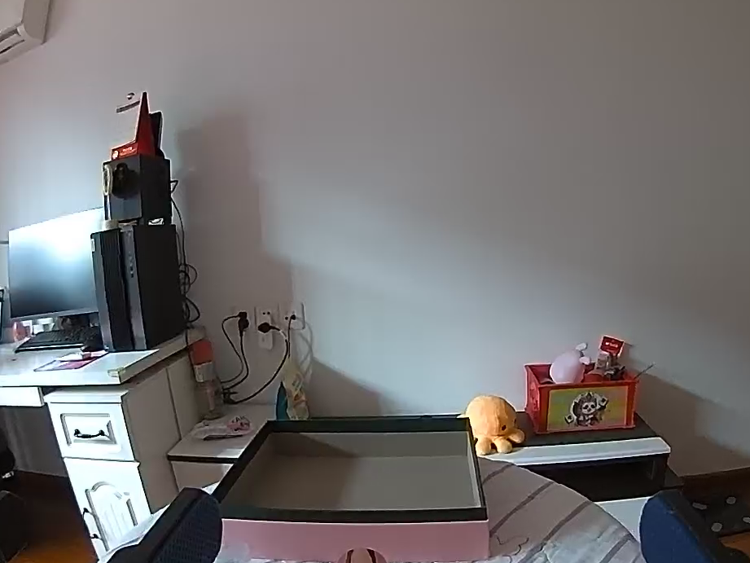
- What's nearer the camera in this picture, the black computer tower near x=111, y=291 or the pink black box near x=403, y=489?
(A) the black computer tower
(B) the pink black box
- B
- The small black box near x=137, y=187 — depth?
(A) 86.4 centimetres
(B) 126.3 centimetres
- B
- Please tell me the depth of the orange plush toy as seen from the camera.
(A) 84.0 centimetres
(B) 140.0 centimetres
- B
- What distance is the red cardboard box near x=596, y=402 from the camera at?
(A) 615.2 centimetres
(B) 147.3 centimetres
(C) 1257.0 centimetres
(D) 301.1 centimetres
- B
